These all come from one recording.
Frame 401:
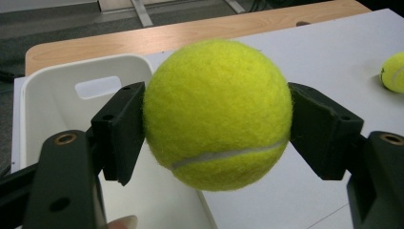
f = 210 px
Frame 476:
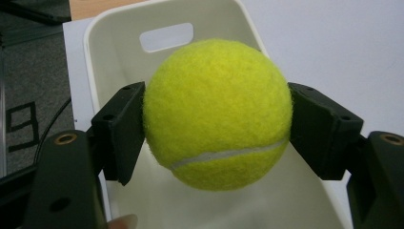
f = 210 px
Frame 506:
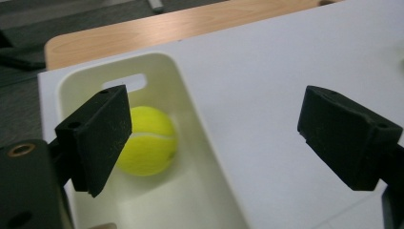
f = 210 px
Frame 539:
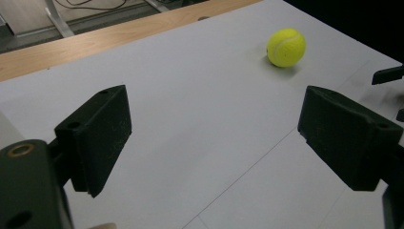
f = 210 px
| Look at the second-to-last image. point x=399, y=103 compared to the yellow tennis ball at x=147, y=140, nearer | the yellow tennis ball at x=147, y=140 |
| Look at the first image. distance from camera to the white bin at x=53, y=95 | 18.2cm |
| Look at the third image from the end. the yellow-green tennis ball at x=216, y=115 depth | 7.6cm |
